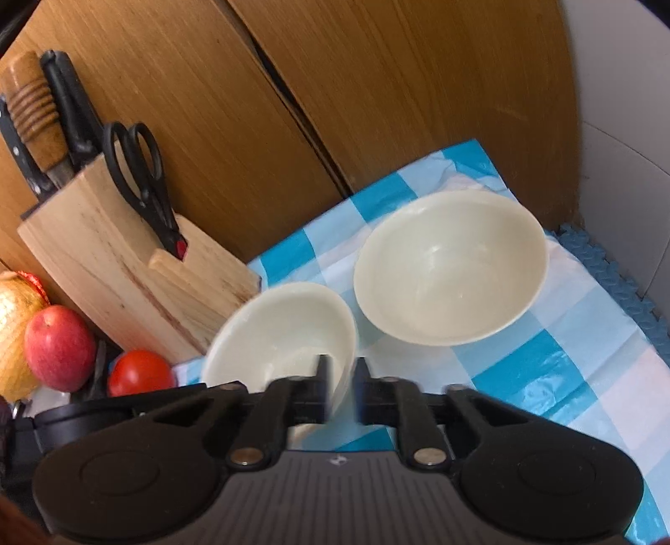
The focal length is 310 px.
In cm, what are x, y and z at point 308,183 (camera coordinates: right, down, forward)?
(-2.9, -10.8, 29.7)

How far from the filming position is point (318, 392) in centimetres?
9.9

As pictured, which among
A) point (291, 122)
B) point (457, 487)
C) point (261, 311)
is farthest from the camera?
point (291, 122)

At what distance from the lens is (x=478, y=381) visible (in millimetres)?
160

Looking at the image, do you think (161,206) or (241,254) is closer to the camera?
(161,206)

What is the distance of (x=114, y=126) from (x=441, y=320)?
0.25 meters

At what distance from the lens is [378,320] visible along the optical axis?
16.3cm

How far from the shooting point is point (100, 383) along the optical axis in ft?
0.75

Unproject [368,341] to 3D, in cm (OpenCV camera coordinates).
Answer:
(2.1, 3.4, 21.0)

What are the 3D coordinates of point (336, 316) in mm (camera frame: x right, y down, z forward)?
(-1, 13, 171)

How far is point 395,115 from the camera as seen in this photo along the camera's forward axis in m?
0.26

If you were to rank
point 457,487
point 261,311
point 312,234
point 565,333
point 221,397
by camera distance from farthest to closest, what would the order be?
point 312,234 > point 261,311 > point 565,333 > point 221,397 > point 457,487

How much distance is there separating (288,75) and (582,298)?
0.28 m

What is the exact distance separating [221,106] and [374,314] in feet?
0.71

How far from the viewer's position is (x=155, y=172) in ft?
0.67

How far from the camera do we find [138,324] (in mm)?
240

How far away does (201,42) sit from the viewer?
0.17 m

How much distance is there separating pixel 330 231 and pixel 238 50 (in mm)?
193

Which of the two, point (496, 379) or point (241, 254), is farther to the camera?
point (241, 254)

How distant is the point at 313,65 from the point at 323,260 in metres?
0.18

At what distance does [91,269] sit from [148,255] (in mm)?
57

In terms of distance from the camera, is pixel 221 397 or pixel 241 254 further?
pixel 241 254

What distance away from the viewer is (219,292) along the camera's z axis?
0.820 feet
